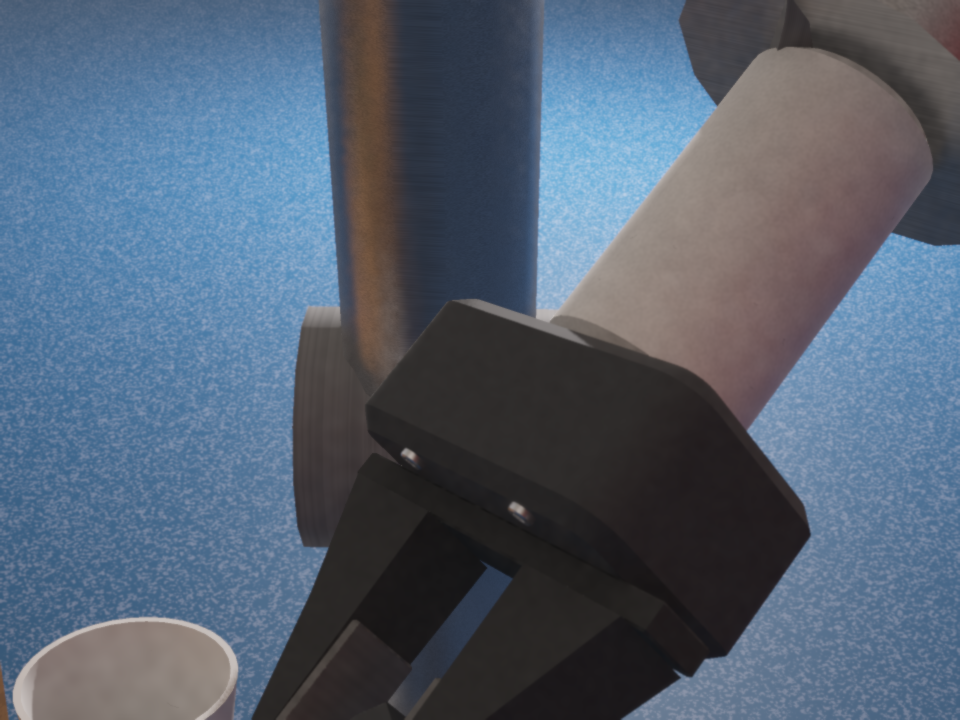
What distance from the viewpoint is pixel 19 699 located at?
0.610 meters

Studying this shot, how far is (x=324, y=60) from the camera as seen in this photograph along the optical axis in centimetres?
54.3

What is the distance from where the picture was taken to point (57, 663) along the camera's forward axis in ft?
2.118

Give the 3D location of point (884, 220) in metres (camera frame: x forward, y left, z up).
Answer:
(0.289, -0.077, 0.026)

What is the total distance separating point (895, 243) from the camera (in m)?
1.415

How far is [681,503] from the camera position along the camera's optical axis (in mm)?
248

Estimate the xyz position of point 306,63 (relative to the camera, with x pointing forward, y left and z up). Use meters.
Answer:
(2.077, 0.237, 0.404)

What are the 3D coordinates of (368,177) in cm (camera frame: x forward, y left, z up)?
(55.1, 4.0, 6.6)

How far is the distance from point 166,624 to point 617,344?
1.432ft

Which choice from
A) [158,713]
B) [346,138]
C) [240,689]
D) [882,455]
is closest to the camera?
[346,138]

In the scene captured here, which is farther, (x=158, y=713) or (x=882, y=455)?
(x=882, y=455)

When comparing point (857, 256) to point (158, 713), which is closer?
point (857, 256)

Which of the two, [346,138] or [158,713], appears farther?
[158,713]

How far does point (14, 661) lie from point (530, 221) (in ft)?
1.330

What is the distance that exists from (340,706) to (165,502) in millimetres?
702

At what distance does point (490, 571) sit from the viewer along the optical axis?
2.151 ft

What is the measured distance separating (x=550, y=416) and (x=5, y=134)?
1608 mm

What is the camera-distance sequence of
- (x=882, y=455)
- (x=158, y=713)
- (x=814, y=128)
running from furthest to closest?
(x=882, y=455) → (x=158, y=713) → (x=814, y=128)

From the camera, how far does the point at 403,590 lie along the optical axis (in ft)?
0.942

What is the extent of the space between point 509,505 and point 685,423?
34 mm

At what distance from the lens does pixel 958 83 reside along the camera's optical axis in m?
0.273

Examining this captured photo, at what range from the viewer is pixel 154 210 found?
149.5 cm
